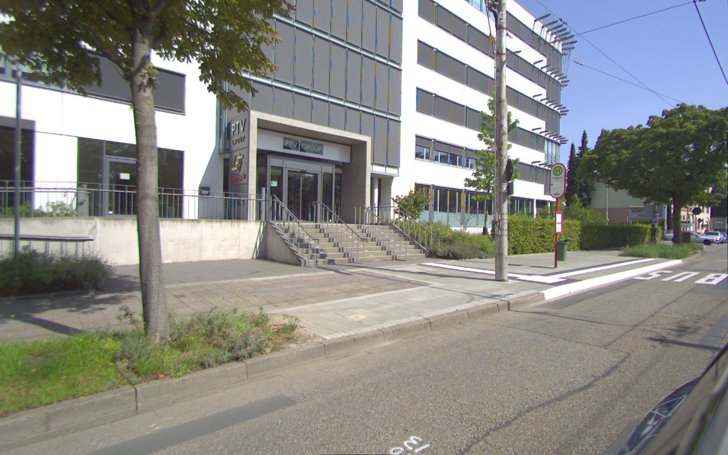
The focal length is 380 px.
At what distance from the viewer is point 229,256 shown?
1265 cm

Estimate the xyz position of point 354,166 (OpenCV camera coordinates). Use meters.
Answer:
(-0.23, -2.82, 19.41)

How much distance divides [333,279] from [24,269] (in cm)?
592

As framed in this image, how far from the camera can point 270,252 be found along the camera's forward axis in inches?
525

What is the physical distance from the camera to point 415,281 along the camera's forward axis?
926 cm

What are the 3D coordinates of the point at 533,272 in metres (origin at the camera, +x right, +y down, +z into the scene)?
(5.14, 1.40, 11.08)

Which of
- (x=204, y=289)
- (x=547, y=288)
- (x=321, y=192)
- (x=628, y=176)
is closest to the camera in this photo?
(x=204, y=289)

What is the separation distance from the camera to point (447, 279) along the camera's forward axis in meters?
9.56

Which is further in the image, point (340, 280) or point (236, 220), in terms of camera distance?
point (236, 220)

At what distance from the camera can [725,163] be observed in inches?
897

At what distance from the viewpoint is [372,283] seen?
28.6 feet

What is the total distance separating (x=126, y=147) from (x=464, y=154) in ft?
72.0

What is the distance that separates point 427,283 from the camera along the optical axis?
8952mm

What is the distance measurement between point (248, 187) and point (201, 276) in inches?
250

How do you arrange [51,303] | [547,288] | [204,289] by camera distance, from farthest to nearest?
[547,288]
[204,289]
[51,303]

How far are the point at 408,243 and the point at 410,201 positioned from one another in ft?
12.2

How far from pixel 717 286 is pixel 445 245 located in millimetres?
8193

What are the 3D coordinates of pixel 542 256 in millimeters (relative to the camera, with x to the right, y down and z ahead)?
(7987, 1405, 16388)

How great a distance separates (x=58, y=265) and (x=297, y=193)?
1339 cm

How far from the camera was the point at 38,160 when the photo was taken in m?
12.7

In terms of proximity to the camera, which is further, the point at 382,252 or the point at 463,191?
the point at 463,191

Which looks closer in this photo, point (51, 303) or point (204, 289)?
point (51, 303)

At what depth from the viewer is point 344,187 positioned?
2001cm
